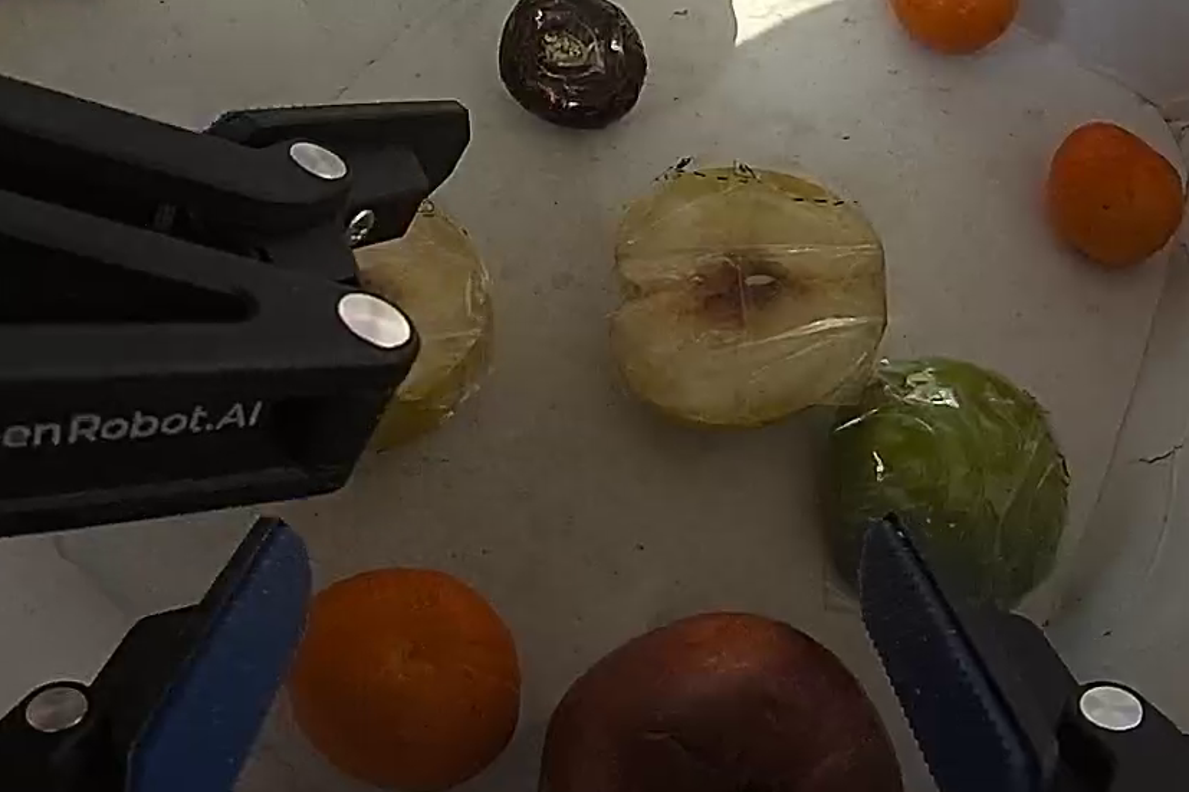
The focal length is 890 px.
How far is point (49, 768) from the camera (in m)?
0.06
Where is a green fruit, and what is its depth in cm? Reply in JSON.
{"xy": [946, 450], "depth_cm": 16.5}
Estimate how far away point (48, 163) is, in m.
0.08
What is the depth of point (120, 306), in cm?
7.0
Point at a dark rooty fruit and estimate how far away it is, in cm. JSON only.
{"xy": [571, 61], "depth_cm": 22.6}
